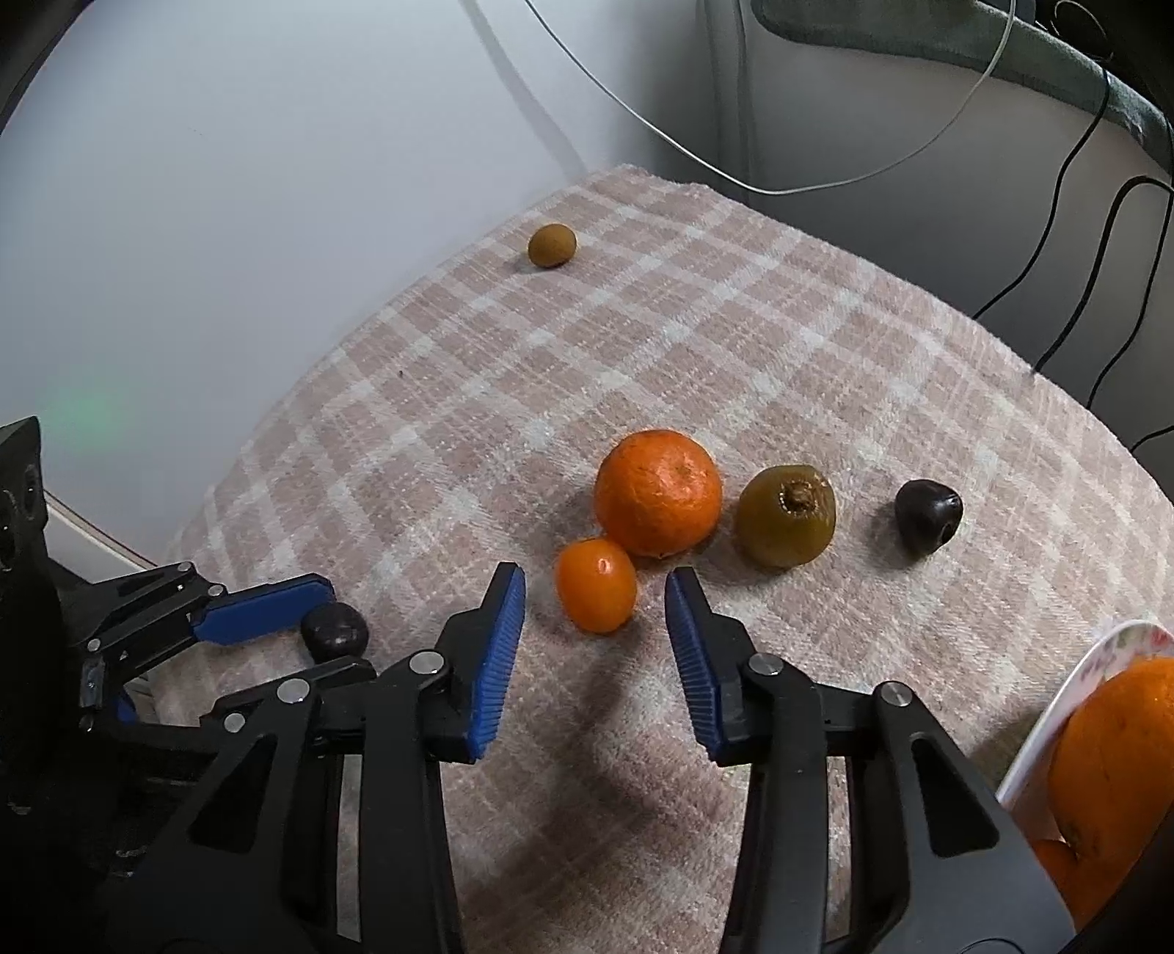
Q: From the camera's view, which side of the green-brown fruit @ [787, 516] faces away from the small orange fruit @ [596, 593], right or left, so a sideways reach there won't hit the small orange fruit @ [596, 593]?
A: Right.
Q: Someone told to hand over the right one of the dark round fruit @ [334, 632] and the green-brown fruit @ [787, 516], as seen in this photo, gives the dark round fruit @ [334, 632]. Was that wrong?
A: Yes.
